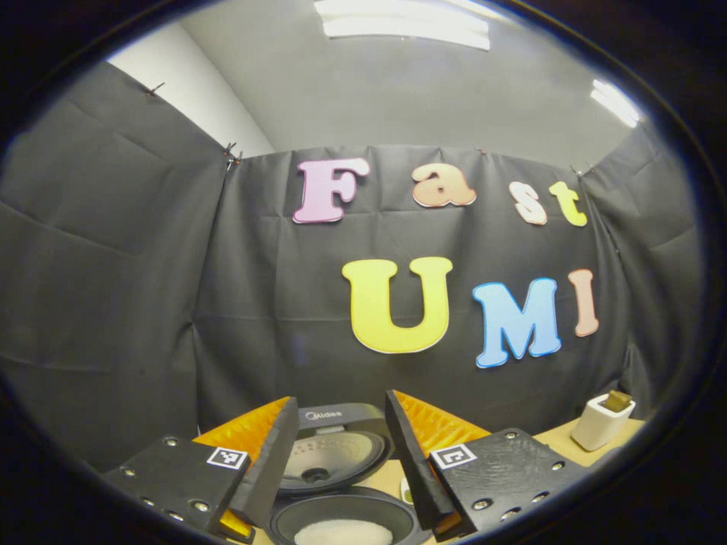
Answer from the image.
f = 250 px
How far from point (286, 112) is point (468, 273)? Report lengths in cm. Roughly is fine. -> They're about 262 centimeters apart.
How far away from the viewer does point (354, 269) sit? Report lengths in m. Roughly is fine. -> Looks like 0.76 meters.
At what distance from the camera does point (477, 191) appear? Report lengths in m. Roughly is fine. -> 0.89 meters from the camera.
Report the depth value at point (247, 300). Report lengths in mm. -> 713 millimeters from the camera.
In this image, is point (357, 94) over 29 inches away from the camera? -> yes
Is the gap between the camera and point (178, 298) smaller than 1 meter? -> yes
